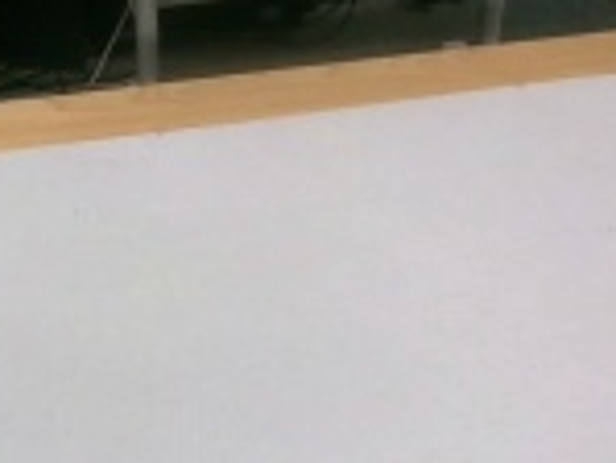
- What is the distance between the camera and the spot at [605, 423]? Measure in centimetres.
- 30.9 centimetres.
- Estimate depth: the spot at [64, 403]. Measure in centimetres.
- 30.0 centimetres.
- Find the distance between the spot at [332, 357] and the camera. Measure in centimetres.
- 32.7 centimetres.
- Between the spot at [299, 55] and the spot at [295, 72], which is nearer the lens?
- The spot at [295, 72].
